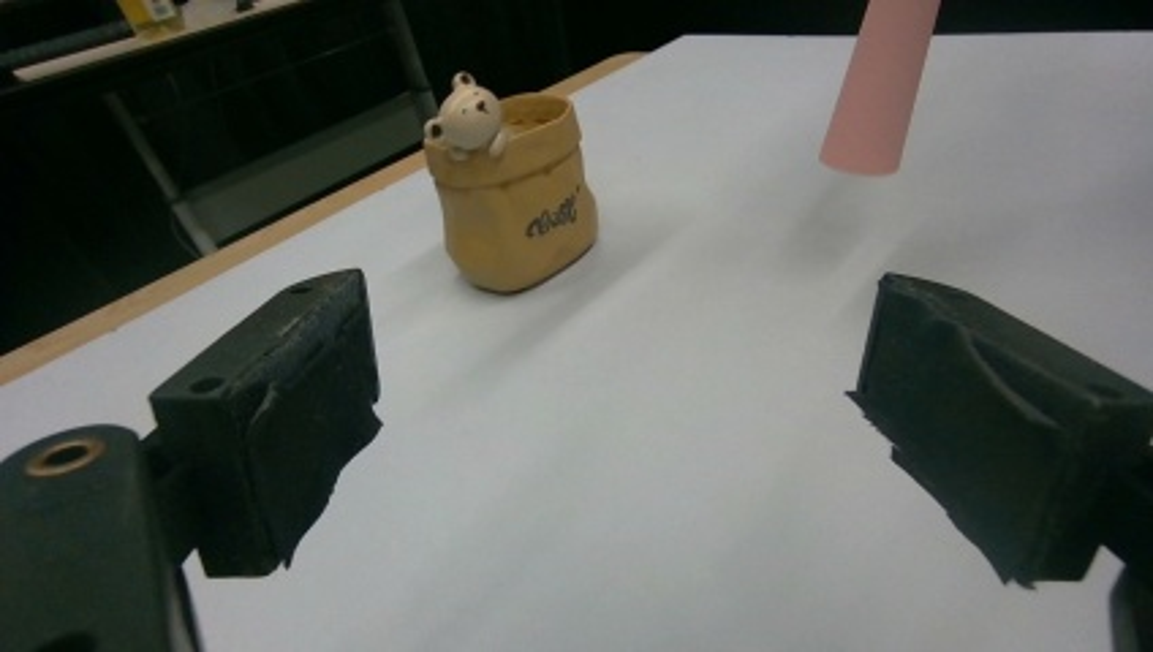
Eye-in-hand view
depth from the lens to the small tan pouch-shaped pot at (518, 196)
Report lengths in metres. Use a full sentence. The distance between the lens and the small tan pouch-shaped pot at (518, 196) is 0.280 metres.
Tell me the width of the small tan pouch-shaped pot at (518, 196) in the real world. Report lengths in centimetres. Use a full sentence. The small tan pouch-shaped pot at (518, 196) is roughly 7.5 centimetres across.
